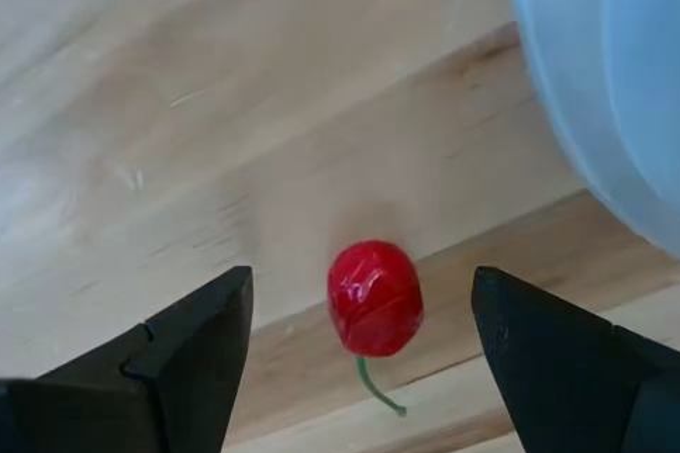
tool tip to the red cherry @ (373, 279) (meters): 0.013
